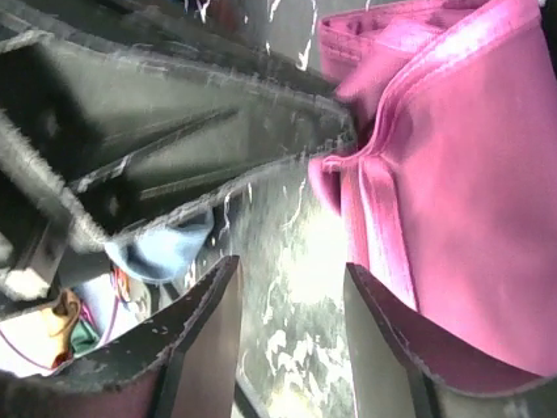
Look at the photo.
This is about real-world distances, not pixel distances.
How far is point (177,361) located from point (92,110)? 8.3 cm
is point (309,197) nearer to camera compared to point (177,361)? nope
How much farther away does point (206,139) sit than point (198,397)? 5.4 cm
